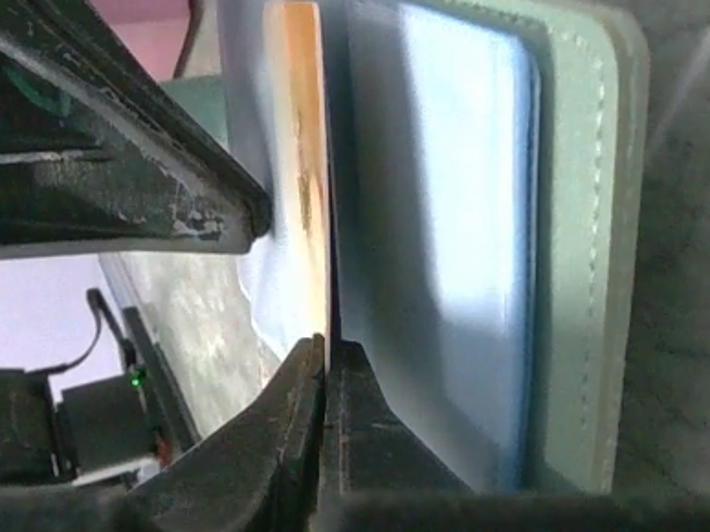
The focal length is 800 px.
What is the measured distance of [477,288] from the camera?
0.380 feet

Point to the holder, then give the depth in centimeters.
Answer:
[578, 188], 9.4 centimeters

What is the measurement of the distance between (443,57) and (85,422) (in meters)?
0.482

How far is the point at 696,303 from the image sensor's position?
94 millimetres

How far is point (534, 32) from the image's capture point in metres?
0.098

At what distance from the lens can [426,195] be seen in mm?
126

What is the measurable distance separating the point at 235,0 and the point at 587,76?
10.5cm

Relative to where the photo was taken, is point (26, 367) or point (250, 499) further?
point (26, 367)

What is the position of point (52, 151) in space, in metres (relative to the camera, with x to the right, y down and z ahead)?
(-0.069, -0.026, 0.181)

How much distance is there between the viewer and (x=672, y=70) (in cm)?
9.0

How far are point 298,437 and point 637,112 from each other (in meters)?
0.054

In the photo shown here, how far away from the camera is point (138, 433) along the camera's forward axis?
545 millimetres

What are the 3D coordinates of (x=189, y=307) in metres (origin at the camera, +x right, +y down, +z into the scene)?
(-0.085, 0.021, 0.411)

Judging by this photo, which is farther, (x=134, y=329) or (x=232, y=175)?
(x=134, y=329)

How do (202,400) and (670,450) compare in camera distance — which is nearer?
(670,450)

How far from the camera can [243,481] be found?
8.2cm

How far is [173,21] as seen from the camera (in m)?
0.270

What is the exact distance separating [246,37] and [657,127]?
0.108 metres
